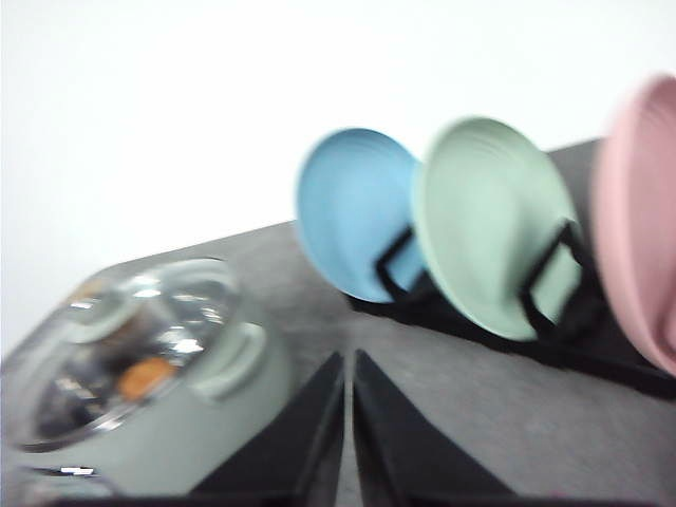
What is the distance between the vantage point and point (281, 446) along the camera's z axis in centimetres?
7.1

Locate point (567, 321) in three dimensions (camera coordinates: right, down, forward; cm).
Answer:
(18.8, 5.9, 41.0)

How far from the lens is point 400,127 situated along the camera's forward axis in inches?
29.72

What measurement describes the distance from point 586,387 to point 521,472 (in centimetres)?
9.0

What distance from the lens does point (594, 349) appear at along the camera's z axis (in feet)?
1.31

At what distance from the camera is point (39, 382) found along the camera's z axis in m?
0.48

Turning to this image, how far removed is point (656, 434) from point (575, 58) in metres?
0.51

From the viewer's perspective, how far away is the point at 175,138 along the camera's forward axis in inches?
34.29

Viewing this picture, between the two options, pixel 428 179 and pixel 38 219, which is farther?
pixel 38 219

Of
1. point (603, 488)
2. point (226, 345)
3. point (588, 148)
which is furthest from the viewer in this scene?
point (588, 148)

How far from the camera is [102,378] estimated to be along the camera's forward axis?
0.52m

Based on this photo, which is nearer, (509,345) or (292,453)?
(292,453)

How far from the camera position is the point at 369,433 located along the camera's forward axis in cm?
8.5

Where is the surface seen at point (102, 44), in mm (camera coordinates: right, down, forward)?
(-409, -348, 804)

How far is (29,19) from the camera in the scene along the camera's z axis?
2.653ft

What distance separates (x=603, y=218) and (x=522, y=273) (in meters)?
0.18

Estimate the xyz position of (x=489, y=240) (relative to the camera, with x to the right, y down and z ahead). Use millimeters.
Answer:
(133, -11, 448)

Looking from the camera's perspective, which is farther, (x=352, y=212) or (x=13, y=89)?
(x=13, y=89)

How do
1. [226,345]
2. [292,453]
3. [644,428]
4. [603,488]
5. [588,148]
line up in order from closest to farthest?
[292,453], [603,488], [644,428], [226,345], [588,148]

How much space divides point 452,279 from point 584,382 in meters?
0.13

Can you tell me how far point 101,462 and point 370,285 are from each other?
298 millimetres

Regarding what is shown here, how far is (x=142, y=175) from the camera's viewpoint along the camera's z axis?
935mm

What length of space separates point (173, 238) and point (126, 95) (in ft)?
0.96
